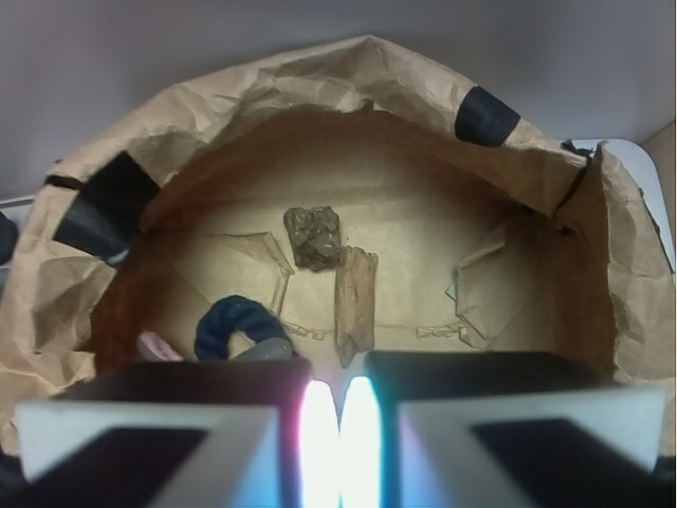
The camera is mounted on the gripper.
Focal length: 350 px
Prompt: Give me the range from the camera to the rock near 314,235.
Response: That's 8.1in.

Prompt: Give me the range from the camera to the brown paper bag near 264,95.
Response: That's 5.1in.

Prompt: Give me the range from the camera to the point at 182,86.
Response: That's 5.0in.

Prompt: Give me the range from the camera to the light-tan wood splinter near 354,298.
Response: That's 8.0in.

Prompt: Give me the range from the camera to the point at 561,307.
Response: That's 7.3in.

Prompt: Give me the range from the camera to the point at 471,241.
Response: That's 8.0in.

